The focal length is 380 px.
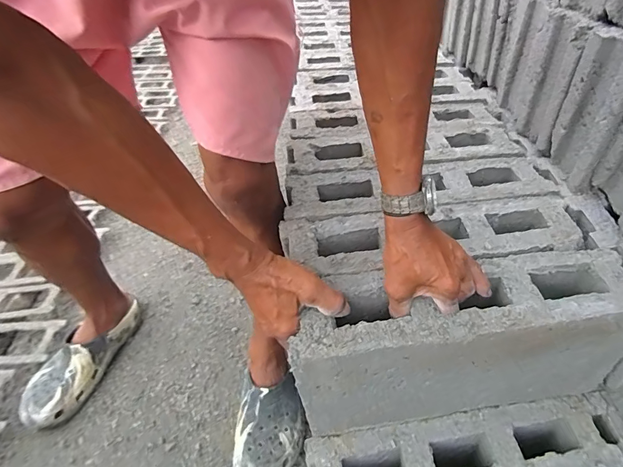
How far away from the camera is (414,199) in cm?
36.1

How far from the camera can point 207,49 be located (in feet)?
1.33

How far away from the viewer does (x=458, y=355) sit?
413 millimetres

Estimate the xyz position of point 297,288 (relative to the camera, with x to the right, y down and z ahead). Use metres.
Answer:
(-0.011, 0.053, 0.397)

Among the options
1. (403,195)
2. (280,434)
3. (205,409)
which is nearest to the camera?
(403,195)

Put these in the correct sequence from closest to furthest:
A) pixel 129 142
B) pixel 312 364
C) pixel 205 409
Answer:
pixel 129 142 → pixel 312 364 → pixel 205 409

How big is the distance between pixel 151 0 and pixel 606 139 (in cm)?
55.8

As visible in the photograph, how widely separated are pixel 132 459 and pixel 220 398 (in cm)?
15.7

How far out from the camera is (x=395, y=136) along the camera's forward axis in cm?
33.3

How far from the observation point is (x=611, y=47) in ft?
1.36

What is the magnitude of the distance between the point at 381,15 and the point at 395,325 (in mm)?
294

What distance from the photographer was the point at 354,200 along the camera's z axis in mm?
538

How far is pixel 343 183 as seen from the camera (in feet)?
1.87

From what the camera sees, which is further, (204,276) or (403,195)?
(204,276)

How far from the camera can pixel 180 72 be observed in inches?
17.72

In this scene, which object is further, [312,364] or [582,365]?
[582,365]

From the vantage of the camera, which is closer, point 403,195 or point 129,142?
point 129,142

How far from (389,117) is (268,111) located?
191mm

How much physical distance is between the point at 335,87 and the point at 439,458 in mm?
693

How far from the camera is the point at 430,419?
21.00 inches

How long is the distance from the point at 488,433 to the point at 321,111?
0.59 metres

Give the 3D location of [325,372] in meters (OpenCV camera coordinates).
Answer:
(0.018, 0.143, 0.415)

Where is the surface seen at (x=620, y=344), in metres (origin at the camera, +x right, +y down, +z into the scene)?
(0.375, 0.134, 0.431)
